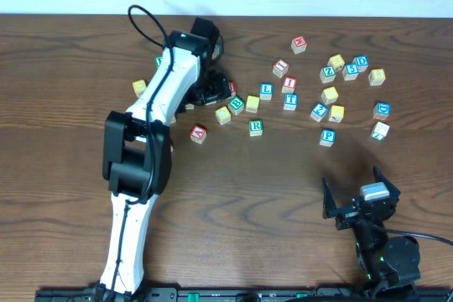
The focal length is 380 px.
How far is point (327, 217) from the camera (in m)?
0.732
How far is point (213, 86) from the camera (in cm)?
86.0
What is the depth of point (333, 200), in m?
0.718
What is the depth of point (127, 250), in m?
0.635
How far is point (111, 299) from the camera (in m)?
0.668
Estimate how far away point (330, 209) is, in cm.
70.7
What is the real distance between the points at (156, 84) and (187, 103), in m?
0.242
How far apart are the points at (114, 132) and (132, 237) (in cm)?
18.4
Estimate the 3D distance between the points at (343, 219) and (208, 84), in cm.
39.2
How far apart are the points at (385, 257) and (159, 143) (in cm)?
38.9
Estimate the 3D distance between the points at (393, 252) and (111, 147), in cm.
46.1
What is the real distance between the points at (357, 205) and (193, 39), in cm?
42.5
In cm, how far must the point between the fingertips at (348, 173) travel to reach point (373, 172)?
4.9
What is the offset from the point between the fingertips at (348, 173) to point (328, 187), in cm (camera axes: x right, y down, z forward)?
-4.7, 2.6, -2.4
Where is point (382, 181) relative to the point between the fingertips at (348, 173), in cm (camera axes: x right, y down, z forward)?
5.3, 1.4, -3.6
